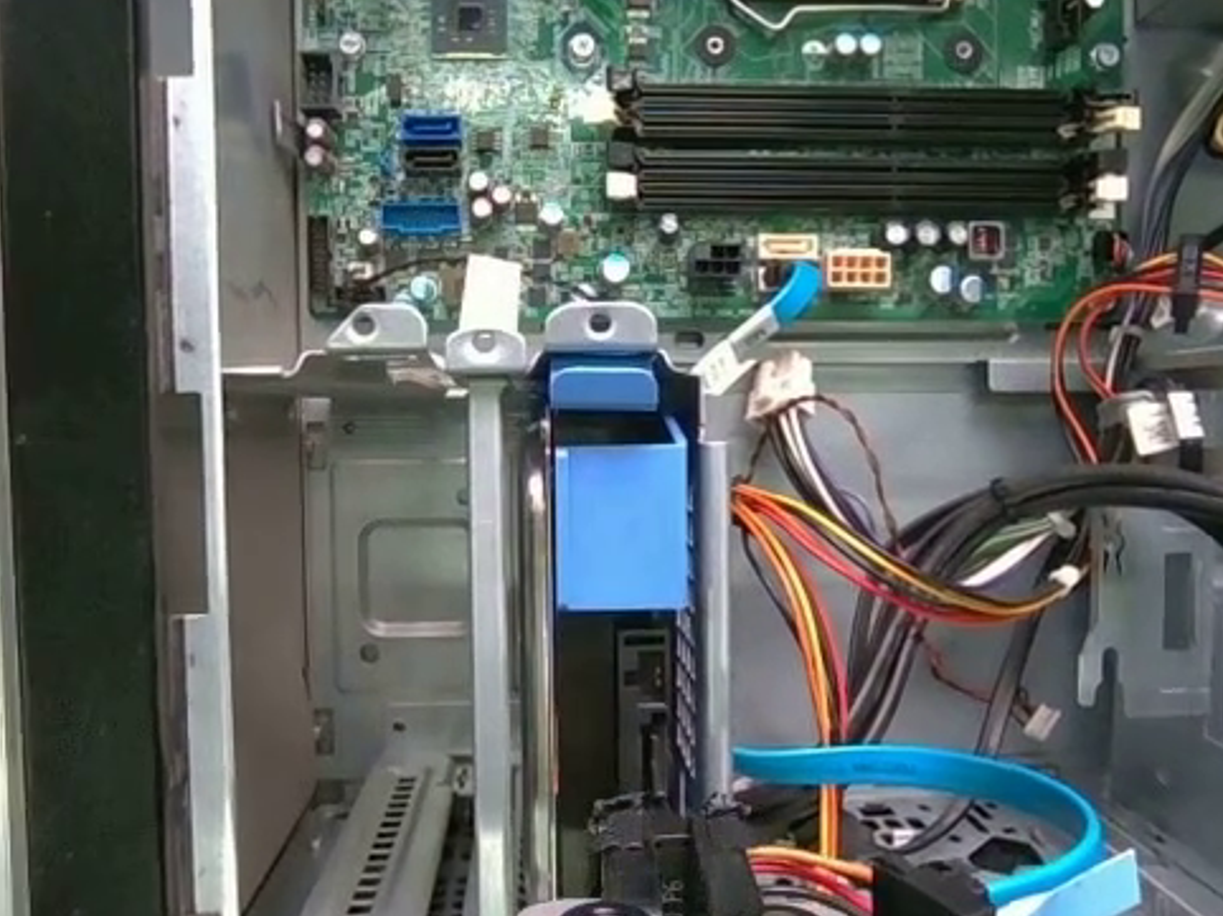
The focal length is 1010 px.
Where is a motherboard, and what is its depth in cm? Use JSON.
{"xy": [658, 74], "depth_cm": 29.9}
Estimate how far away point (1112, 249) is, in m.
0.299
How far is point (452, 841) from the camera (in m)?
0.262
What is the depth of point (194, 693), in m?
0.148
